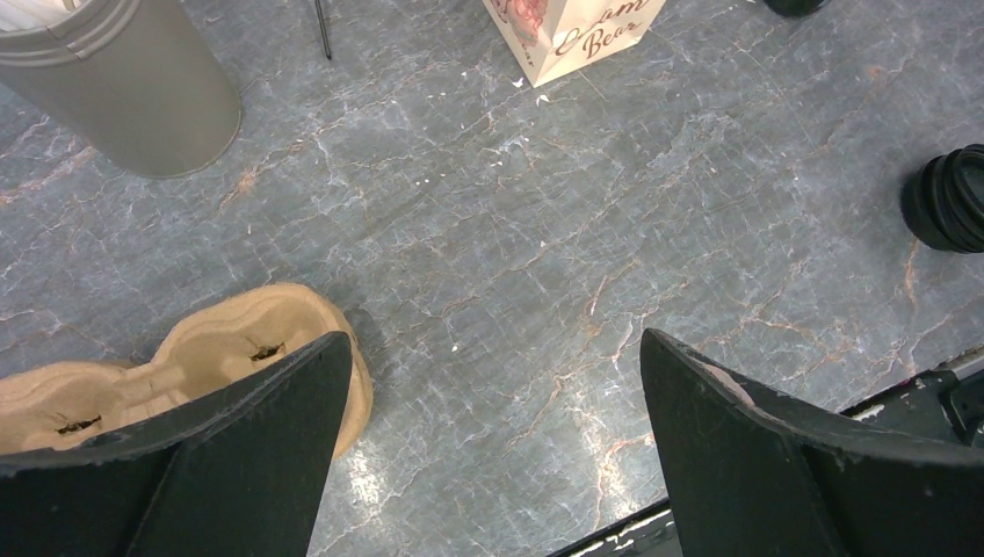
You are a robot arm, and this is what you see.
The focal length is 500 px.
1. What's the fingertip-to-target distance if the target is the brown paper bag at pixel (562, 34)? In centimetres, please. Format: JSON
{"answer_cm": 29.8}
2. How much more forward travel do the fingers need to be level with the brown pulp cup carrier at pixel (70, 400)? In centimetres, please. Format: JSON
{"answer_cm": 4.1}
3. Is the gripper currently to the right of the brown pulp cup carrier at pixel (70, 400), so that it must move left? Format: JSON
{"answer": true}
